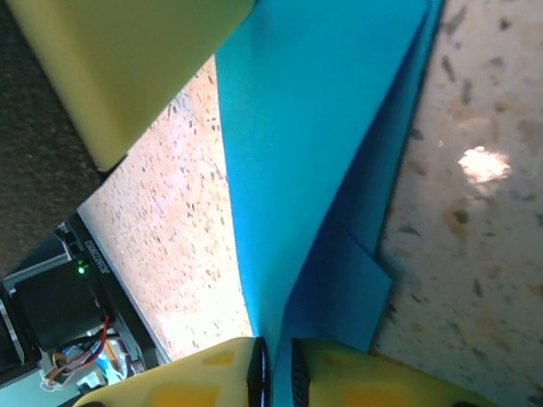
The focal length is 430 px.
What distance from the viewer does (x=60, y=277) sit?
0.349m

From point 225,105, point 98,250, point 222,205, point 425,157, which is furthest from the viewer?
point 98,250

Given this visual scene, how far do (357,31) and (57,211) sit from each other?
4.4 centimetres

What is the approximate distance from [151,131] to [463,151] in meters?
0.112

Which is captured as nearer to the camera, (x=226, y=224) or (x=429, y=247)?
(x=429, y=247)

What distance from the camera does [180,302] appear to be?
0.195 m

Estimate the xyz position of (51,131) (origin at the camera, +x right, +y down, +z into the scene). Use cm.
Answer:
(-2.5, -0.8, 4.8)

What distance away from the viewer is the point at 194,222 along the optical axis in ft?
0.461

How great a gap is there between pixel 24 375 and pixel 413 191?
35.7 centimetres

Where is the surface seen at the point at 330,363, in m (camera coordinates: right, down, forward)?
(0.010, 0.028, 0.075)

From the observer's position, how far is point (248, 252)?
103 millimetres

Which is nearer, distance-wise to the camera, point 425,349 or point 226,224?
point 425,349

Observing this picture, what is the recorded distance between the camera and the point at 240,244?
0.105m

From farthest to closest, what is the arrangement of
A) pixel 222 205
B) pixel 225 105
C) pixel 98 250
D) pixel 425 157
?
pixel 98 250 > pixel 222 205 > pixel 225 105 > pixel 425 157

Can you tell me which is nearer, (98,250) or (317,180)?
(317,180)

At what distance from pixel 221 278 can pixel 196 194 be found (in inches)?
1.14

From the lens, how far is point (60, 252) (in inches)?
15.32

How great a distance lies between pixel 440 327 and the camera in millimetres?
65

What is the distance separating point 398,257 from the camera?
0.067 metres

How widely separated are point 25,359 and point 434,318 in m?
0.347

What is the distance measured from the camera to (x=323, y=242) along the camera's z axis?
0.080 meters

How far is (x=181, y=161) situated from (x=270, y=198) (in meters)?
0.052

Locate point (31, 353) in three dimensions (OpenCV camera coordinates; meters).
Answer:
(-0.184, 0.115, 0.327)
